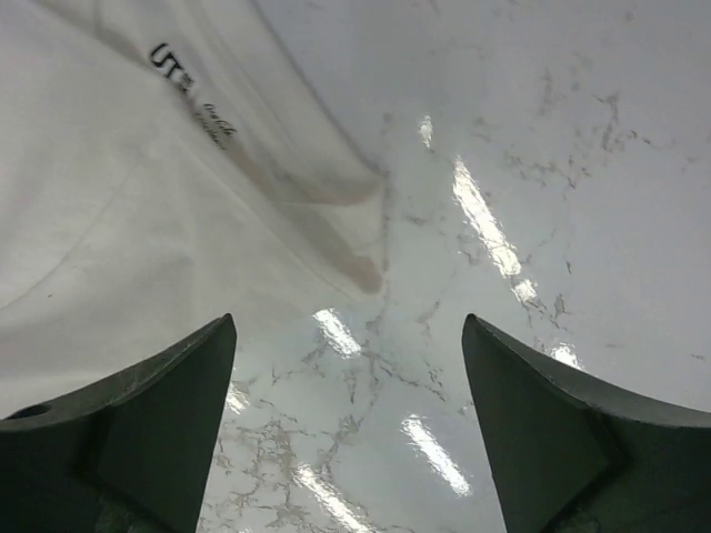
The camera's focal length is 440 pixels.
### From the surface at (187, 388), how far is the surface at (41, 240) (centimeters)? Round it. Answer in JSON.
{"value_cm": 17}

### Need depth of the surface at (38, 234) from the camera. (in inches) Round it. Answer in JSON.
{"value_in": 9}

